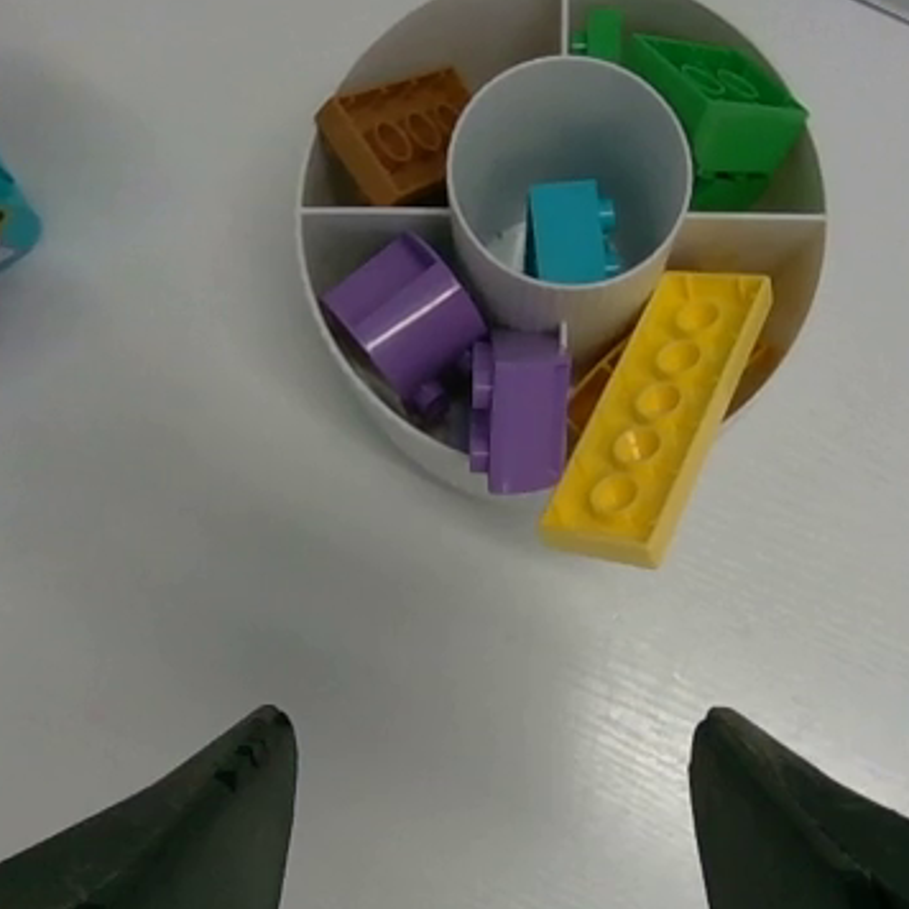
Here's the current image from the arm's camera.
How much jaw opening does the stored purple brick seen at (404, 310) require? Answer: 3.1 cm
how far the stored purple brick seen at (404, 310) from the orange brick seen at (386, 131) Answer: 5.7 cm
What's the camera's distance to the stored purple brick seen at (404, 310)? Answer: 27.1 cm
